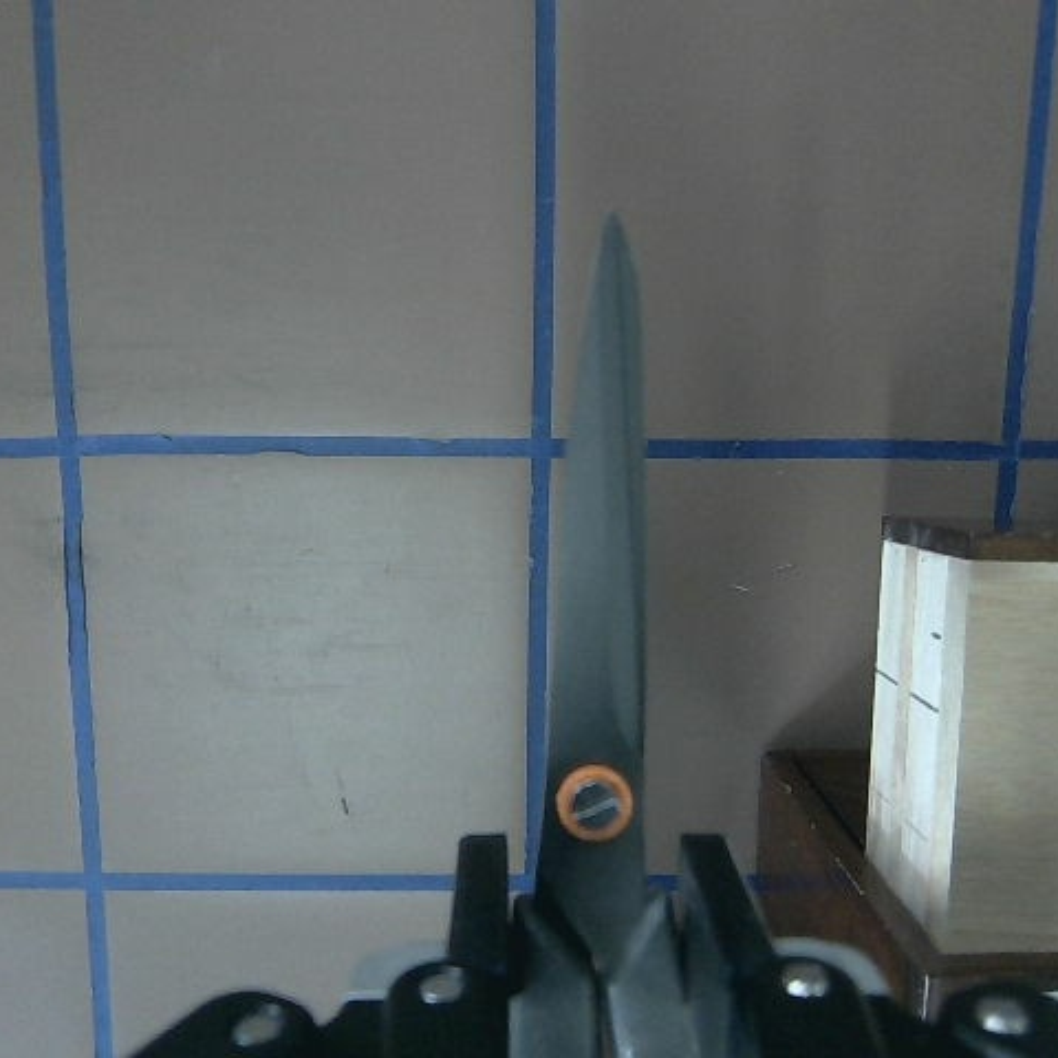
Measured from the camera, the pivot at pixel 598,799 is 14.1 centimeters away.
The real width of the pivot at pixel 598,799 is roughly 1.1 centimeters.
